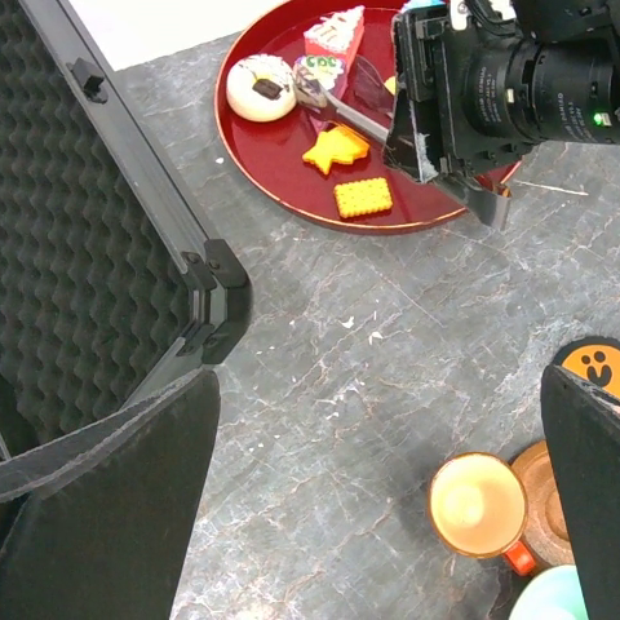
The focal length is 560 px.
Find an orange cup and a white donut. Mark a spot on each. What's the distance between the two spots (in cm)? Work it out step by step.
Orange cup: pixel (477, 490), depth ~ 35.9 cm
White donut: pixel (260, 76), depth ~ 51.4 cm
Gap across the image ~ 37.5 cm
Depth gap = 51.4 - 35.9 = 15.5 cm
Straight-line distance = sqrt(gap across the image**2 + depth gap**2) = sqrt(37.5**2 + 15.5**2) = 40.6 cm
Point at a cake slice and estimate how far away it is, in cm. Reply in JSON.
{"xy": [332, 38], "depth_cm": 53.6}
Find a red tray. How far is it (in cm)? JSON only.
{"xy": [268, 145], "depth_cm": 52.2}
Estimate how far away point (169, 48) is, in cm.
56.8
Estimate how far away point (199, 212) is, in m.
0.31
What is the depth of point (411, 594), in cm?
38.3
